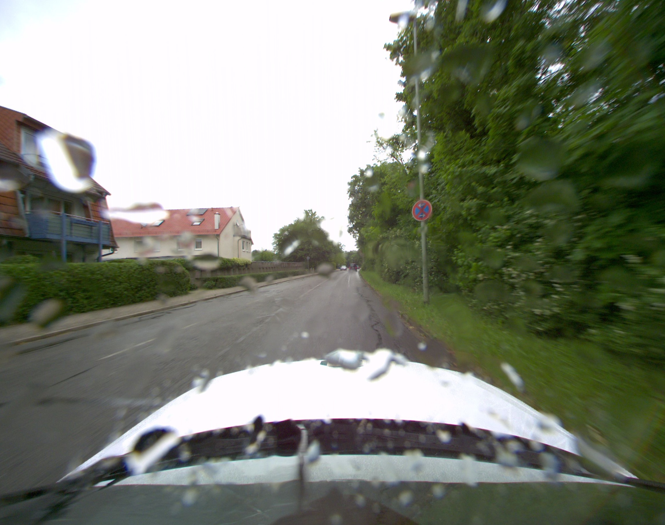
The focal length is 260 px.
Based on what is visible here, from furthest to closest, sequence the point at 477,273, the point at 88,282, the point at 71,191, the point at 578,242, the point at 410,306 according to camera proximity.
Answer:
1. the point at 71,191
2. the point at 88,282
3. the point at 410,306
4. the point at 477,273
5. the point at 578,242

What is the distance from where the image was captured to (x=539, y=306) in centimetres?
388

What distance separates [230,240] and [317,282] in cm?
1806

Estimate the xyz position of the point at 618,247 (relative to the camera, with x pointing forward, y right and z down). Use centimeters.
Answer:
(283, 322, -16)

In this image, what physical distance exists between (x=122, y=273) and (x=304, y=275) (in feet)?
86.3

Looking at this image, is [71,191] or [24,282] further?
[71,191]

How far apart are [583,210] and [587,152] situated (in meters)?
1.62

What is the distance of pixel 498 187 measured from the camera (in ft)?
17.6

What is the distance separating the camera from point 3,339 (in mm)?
6016

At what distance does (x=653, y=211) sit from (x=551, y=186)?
0.97m

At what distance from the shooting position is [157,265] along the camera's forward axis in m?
13.2

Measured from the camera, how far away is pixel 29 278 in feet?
26.9

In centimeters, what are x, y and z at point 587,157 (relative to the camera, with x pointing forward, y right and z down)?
(284, 288, -117)

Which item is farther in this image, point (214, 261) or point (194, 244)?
point (194, 244)

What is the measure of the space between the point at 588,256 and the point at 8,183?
18.9 meters

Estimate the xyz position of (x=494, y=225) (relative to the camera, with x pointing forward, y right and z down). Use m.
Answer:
(4.85, 3.11, -0.70)

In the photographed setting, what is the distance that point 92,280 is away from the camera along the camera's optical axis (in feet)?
32.9

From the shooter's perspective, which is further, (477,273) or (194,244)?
(194,244)

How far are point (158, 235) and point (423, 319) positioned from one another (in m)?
34.0

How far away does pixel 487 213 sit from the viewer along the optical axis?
5657 millimetres

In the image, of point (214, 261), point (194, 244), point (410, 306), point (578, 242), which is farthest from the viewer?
point (194, 244)

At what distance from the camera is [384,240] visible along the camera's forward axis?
1702cm

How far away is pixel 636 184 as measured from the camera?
2909mm
